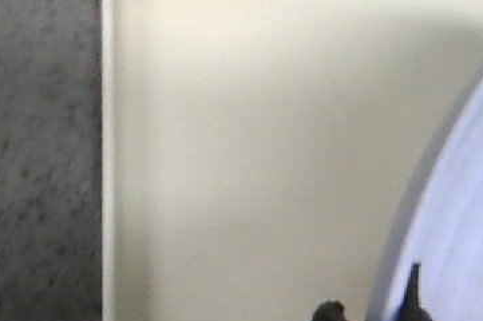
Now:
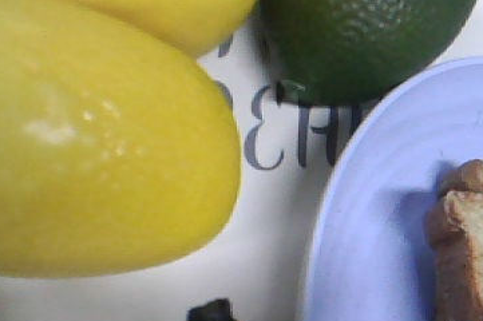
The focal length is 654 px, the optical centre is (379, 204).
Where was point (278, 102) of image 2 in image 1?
out of view
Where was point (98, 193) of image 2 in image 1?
out of view
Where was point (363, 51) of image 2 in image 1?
out of view
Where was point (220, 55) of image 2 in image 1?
out of view
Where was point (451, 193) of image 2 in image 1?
moved
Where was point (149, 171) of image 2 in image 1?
out of view
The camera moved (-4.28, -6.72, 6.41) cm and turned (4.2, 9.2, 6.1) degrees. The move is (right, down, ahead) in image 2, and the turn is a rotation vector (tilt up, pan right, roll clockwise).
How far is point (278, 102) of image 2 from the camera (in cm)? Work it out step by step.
Match in image 1: out of view, so can't triangulate
Estimated depth: about 22.2 cm
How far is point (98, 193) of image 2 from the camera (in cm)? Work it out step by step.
Match in image 1: out of view, so can't triangulate
Estimated depth: about 12.8 cm
